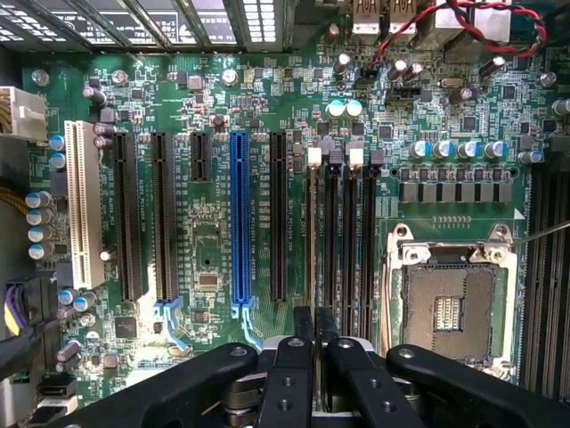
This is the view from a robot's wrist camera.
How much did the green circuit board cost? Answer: Can't tell from the photo.
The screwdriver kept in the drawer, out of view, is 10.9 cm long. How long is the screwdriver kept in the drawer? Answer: 10.9 cm
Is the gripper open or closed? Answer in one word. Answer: Closed
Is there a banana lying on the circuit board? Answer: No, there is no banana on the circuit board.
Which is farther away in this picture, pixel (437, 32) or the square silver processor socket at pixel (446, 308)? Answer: Out of pixel (437, 32) and the square silver processor socket at pixel (446, 308), the one further from the camera is the square silver processor socket at pixel (446, 308).
